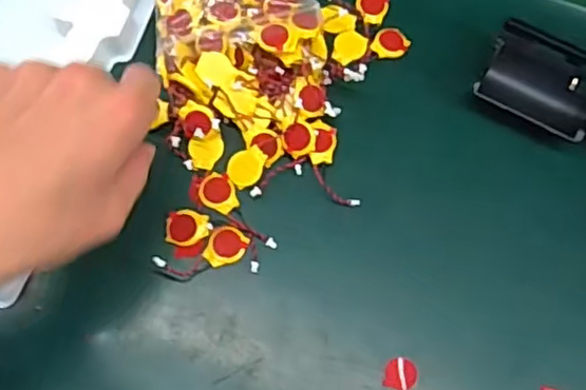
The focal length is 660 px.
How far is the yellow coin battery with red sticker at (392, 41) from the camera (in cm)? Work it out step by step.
Edge pixels: (369, 44), (410, 44)
True span ≈ 2.5 cm
Span in the image = 410 − 369 = 41 px
Distance from the camera = focal length × true span ÷ span in the image = 660 × 2.5 ÷ 41 = 40.2 cm
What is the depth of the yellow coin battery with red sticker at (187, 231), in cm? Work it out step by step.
Edge pixels: (165, 228), (210, 228)
True span ≈ 2.5 cm
Span in the image = 210 − 165 = 45 px
Distance from the camera = focal length × true span ÷ span in the image = 660 × 2.5 ÷ 45 = 36.7 cm
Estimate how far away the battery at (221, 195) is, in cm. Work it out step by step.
Edge pixels: (222, 174), (222, 215)
True span ≈ 2.3 cm
Span in the image = 215 − 174 = 41 px
Distance from the camera = focal length × true span ÷ span in the image = 660 × 2.3 ÷ 41 = 37.0 cm
